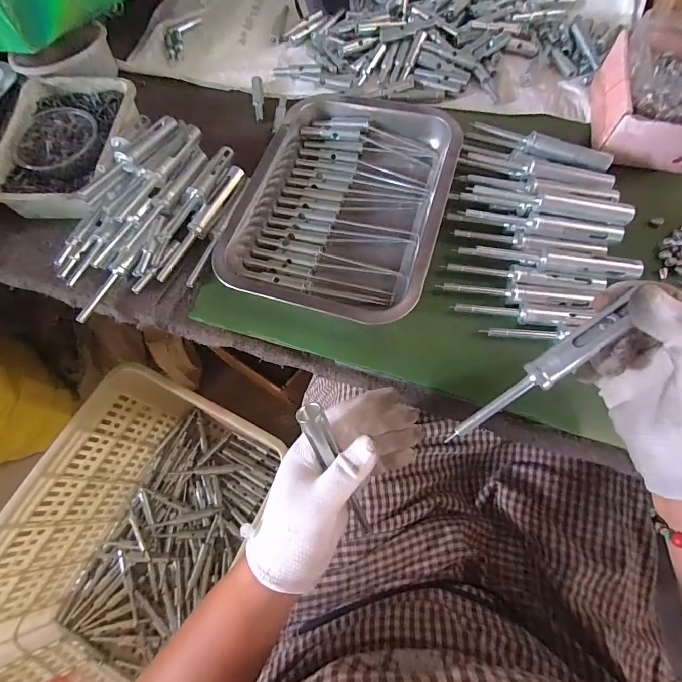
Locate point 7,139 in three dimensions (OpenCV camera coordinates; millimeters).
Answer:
(-353, -212, 401)

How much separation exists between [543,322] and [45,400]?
101.4cm

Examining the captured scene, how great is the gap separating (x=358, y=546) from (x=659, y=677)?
29.1 centimetres

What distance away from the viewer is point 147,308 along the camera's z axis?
1.195 feet

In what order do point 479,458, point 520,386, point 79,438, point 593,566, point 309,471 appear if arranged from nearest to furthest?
point 520,386 < point 309,471 < point 593,566 < point 479,458 < point 79,438

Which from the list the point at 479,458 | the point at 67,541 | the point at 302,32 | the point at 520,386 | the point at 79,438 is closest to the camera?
the point at 520,386

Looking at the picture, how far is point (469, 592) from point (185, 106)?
24.98 inches

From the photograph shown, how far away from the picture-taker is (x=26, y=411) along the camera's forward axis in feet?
2.733

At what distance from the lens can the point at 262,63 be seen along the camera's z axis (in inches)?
19.55

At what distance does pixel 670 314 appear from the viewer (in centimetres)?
19.2

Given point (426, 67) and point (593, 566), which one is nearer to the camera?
point (593, 566)

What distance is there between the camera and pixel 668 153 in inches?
14.69

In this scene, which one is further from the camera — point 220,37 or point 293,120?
point 220,37

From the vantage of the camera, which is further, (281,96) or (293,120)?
(281,96)

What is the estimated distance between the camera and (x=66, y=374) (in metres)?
0.912

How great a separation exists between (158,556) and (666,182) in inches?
40.25

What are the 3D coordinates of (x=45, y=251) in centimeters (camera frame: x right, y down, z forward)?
(-31.5, -9.6, 40.4)

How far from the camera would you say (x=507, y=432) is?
310 mm

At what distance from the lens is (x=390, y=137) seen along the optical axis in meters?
0.415

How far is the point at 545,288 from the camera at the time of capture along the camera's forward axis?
331 millimetres

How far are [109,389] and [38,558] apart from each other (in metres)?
0.345

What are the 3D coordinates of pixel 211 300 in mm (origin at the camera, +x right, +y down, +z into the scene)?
(-124, -38, 363)

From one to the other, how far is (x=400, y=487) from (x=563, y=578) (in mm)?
170
